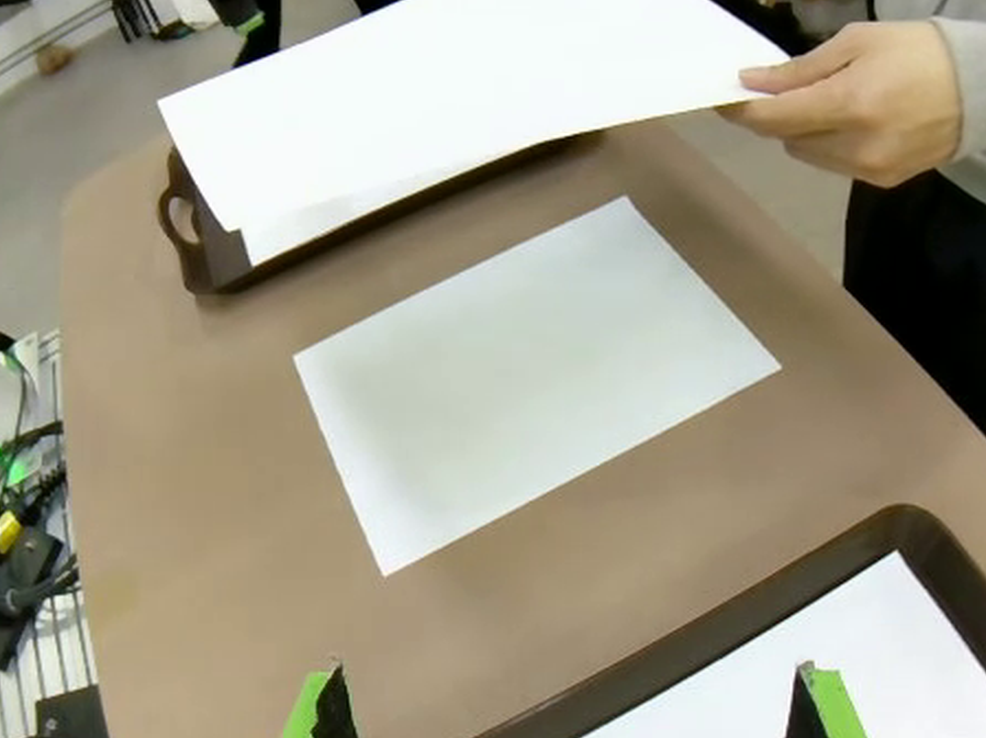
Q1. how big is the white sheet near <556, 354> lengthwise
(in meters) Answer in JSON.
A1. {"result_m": 0.294}

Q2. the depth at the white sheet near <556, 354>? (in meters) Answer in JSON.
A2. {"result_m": 0.549}

